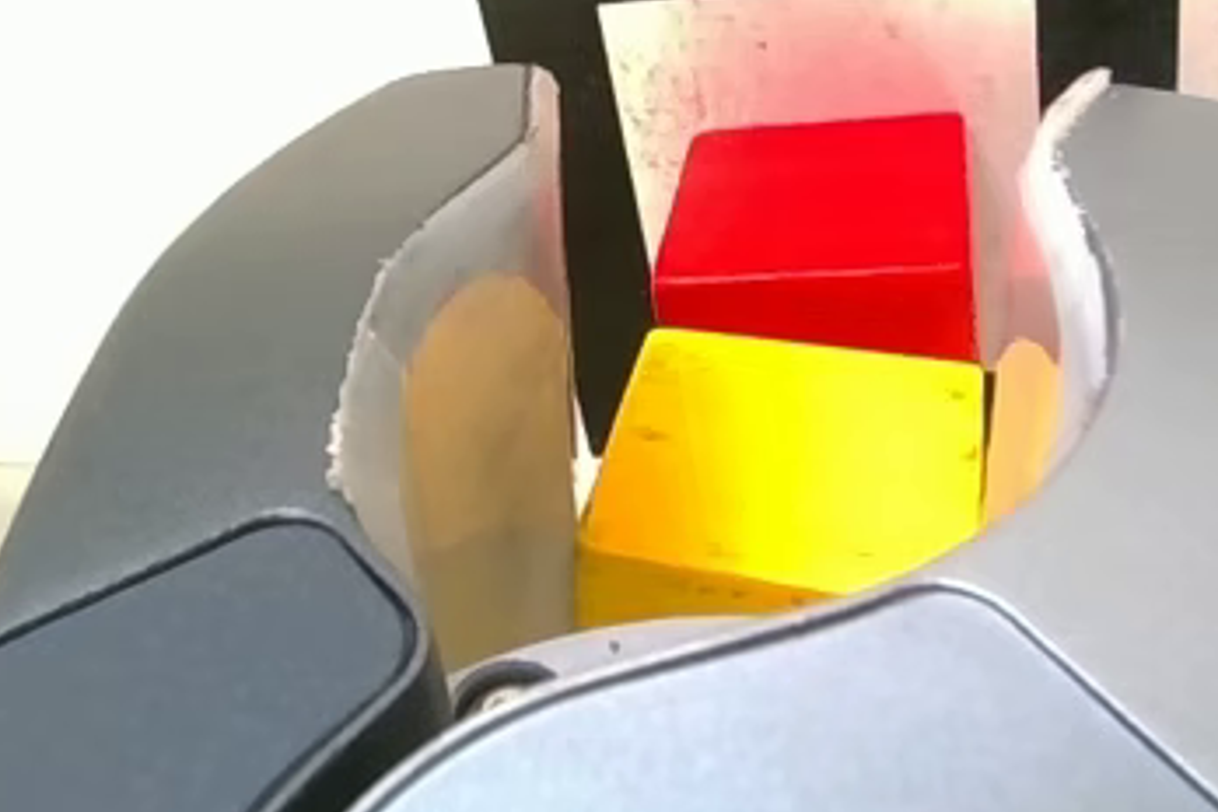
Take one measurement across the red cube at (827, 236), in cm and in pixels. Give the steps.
Actual size ≈ 4.0 cm
Edges: (663, 236), (971, 236)
Size in pixels = 971 − 663 = 308 px
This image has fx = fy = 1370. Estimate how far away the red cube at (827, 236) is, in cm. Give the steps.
Depth = focal length × actual size ÷ size in pixels = 1370 × 4.0 ÷ 308 = 17.8 cm
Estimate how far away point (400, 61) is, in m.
0.215
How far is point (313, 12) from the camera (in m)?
0.214
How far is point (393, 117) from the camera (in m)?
0.105
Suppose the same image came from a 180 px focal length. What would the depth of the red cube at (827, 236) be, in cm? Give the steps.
Depth = focal length × actual size ÷ size in pixels = 180 × 4.0 ÷ 308 = 2.3 cm
